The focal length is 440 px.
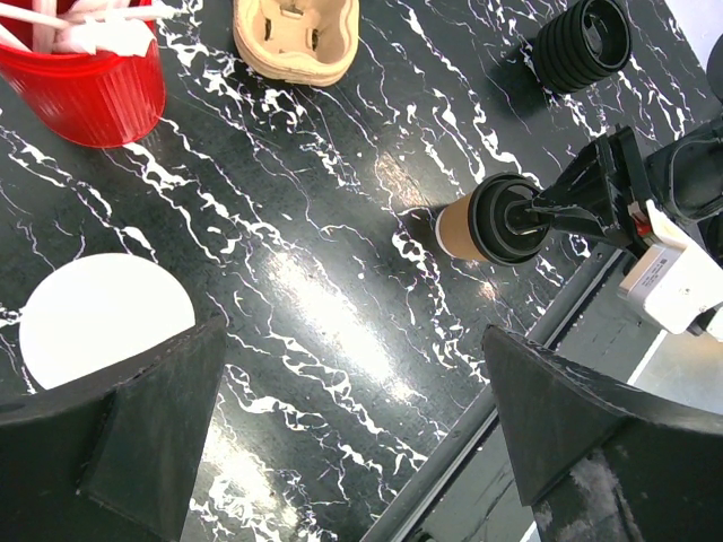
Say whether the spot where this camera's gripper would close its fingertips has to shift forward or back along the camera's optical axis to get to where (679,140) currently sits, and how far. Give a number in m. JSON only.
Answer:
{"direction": "forward", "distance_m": 0.139}

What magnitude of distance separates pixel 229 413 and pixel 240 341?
0.219 ft

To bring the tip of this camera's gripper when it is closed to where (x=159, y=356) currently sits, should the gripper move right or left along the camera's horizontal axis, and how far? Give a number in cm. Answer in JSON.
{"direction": "left", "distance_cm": 4.7}

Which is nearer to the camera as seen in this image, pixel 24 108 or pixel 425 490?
pixel 24 108

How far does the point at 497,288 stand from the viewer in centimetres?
51.7

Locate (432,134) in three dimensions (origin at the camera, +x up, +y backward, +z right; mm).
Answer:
(157, -492, 77)

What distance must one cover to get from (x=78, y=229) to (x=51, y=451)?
0.365m

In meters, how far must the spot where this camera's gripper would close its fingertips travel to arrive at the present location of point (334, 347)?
0.300

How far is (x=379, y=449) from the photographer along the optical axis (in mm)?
457

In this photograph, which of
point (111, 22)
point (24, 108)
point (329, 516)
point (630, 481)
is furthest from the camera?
point (329, 516)

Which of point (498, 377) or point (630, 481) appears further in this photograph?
point (498, 377)

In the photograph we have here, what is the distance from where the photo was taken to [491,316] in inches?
20.19

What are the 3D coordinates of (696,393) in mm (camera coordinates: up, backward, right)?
(-172, -632, 483)

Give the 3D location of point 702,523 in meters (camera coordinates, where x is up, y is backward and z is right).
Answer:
(-0.034, -0.060, 0.047)

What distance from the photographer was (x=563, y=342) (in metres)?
0.547

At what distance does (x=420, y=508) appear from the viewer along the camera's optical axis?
18.60 inches

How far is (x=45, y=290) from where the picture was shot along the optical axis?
0.240 m

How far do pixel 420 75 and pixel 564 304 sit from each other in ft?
1.084

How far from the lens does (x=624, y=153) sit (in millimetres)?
311

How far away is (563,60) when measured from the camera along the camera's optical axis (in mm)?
502

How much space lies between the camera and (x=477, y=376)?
1.650ft

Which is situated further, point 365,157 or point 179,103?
point 365,157

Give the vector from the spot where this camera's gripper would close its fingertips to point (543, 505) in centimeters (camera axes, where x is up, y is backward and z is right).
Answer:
(-3.5, 4.6, 4.4)

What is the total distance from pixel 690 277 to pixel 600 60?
37.4 cm

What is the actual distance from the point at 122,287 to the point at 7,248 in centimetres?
17.5

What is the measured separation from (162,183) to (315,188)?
14.1 cm

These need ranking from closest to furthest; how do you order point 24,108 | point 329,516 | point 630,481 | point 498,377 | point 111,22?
point 630,481 < point 498,377 < point 111,22 < point 24,108 < point 329,516
